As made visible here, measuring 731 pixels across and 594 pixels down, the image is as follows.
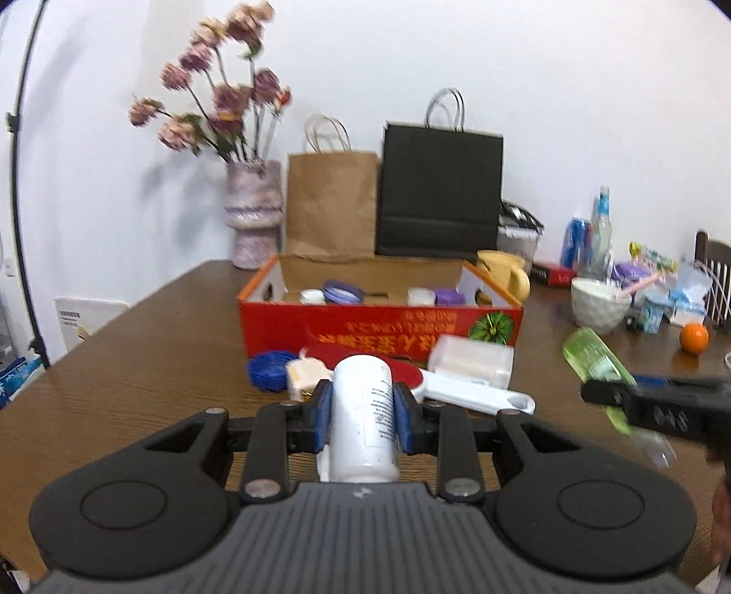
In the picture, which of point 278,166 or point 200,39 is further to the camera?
point 278,166

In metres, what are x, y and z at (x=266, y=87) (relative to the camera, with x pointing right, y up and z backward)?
(-0.180, 0.404, -0.521)

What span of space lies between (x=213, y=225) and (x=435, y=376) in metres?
0.729

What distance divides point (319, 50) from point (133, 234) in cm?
71.8

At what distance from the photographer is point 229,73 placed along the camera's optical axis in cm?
66.5

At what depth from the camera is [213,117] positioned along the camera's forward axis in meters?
0.527

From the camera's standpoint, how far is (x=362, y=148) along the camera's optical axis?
0.736 m

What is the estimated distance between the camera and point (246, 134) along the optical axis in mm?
685

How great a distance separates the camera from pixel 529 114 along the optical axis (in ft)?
2.233

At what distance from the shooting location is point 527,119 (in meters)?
0.686

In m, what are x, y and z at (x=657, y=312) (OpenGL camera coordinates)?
(0.560, -0.014, -0.472)

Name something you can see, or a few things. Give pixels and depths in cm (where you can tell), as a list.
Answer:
- flower vase [254,214]: 67.7 cm
- brown paper bag [331,205]: 72.0 cm
- wooden table [136,365]: 33.7 cm
- black bag [441,192]: 66.1 cm
- red cardboard box [378,327]: 36.9 cm
- clear plastic case [470,359]

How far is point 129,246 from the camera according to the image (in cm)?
83.3

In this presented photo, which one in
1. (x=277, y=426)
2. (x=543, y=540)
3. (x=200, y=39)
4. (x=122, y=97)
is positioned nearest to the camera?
(x=543, y=540)

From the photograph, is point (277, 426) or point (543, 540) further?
point (277, 426)

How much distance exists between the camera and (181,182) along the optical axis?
0.770 metres

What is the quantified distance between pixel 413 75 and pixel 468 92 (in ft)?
0.455

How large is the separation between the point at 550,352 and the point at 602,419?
0.153 metres
